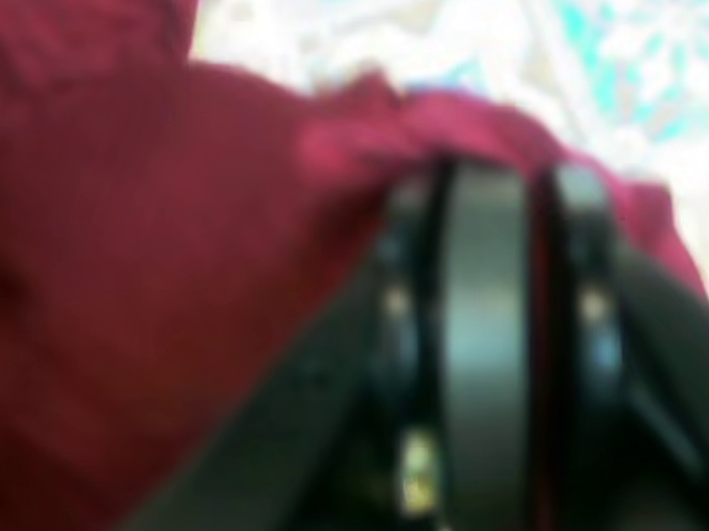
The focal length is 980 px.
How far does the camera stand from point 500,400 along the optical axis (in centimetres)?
9.4

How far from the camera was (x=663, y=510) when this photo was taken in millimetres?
81

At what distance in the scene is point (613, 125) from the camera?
333mm

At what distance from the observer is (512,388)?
0.307 ft

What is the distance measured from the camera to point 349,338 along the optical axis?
0.305ft

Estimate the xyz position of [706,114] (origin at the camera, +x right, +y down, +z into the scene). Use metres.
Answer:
(0.127, -0.054, 0.335)

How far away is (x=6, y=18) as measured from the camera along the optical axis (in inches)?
12.78

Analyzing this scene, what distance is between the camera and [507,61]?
1.103ft

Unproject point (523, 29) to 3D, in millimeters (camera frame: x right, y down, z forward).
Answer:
(61, -83, 339)

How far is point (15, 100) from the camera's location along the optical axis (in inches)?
12.63

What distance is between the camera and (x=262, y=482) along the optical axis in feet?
0.246
